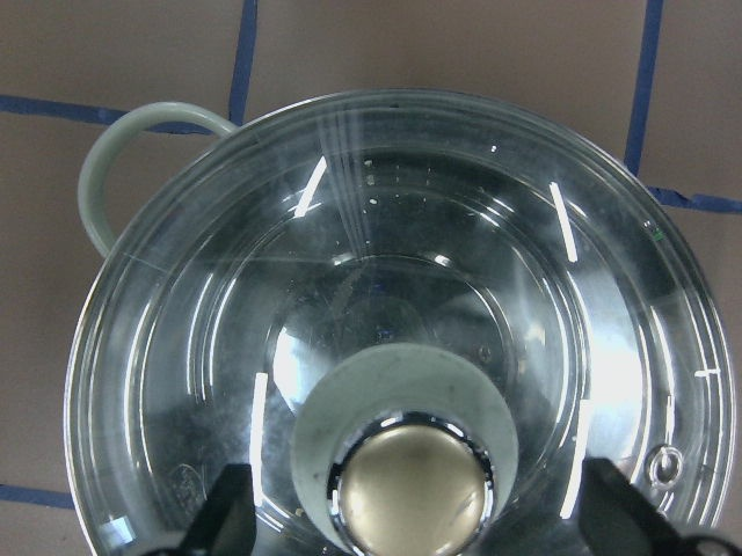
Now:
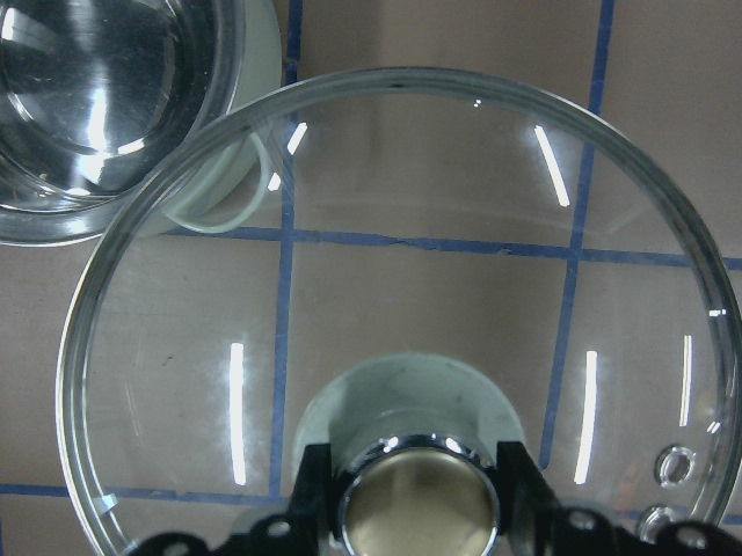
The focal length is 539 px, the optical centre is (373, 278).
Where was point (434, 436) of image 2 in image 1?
moved
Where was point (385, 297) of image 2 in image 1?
out of view
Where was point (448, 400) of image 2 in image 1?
moved
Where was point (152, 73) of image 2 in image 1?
hidden
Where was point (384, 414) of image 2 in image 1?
moved
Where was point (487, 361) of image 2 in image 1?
out of view
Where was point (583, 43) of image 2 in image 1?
out of view
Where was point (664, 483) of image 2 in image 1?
moved
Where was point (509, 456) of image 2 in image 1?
on the gripper
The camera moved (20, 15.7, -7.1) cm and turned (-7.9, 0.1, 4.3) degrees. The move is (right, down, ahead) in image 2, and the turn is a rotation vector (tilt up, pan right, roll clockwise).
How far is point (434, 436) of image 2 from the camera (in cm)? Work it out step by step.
Same point in image 1: it moved, so can't triangulate
Depth by eye ≈ 13.3 cm
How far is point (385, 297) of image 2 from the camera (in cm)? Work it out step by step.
Same point in image 1: out of view, so can't triangulate
Depth by eye ≈ 44.5 cm
